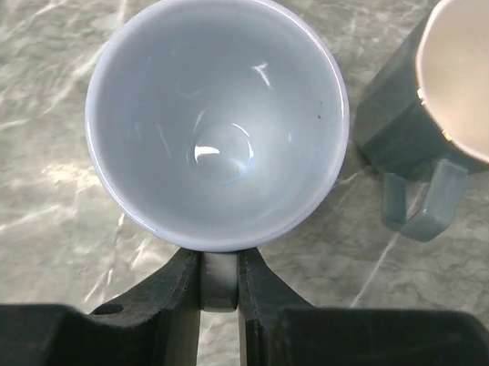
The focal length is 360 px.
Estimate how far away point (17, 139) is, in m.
0.260
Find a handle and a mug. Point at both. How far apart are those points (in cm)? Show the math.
Handle: pixel (431, 219), depth ≈ 15.6 cm
Mug: pixel (422, 84), depth ≈ 14.7 cm
Offset across the image ≈ 5.7 cm
Depth offset = 15.6 - 14.7 = 0.9 cm
Straight-line distance = sqrt(offset across the image^2 + depth offset^2) = sqrt(5.7^2 + 0.9^2) = 5.8 cm
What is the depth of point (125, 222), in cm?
25.5
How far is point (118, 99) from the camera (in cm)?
12.2
